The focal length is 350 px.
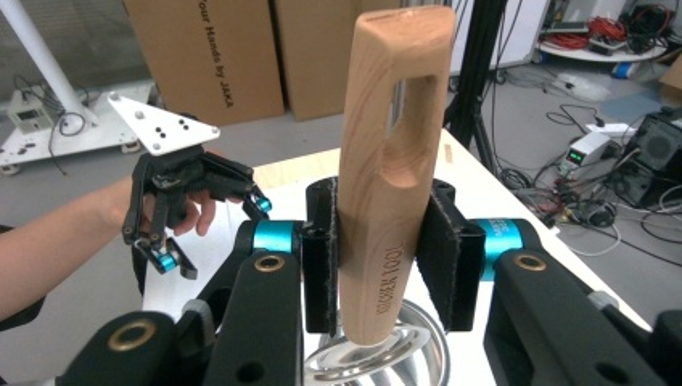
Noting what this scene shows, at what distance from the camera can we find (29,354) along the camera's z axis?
3.658ft

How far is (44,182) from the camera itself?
1.724 metres

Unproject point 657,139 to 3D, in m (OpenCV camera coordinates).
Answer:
(1.196, -0.202, 1.313)

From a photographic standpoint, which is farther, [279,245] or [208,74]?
[208,74]

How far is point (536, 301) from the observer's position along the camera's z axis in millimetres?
58

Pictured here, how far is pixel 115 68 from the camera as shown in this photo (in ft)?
7.799

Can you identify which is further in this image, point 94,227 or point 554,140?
point 554,140

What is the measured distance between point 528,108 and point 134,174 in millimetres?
2329

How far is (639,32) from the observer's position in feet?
8.200

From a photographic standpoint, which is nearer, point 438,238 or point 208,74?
point 438,238

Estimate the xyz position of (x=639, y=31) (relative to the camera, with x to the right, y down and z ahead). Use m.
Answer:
(2.160, -1.167, 2.515)

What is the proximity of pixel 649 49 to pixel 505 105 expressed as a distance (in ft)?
4.038

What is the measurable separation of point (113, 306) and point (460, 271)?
57.90 inches

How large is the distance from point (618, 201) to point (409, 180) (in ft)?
6.127

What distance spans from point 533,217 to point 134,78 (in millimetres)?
2722

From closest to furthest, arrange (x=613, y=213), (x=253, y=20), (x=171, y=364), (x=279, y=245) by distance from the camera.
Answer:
1. (x=171, y=364)
2. (x=279, y=245)
3. (x=613, y=213)
4. (x=253, y=20)

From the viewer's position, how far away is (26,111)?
173.5 centimetres

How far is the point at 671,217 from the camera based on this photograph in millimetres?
1441

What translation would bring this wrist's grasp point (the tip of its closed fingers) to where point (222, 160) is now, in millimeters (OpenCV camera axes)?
(-133, -41, 255)

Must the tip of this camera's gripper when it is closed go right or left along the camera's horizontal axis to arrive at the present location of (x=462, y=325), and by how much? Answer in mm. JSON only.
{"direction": "right", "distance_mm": 20}

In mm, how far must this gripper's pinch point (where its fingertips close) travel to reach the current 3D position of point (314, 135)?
1899

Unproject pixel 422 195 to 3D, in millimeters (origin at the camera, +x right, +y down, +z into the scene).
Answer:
(20, 1, 85)

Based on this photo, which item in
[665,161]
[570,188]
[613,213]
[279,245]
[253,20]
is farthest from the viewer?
[253,20]

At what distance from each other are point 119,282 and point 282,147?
0.986 m

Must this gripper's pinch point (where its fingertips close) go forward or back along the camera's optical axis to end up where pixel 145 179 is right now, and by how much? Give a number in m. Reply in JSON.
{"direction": "forward", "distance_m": 0.218}

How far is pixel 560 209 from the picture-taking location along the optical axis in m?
1.469

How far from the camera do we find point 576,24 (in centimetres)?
253.2
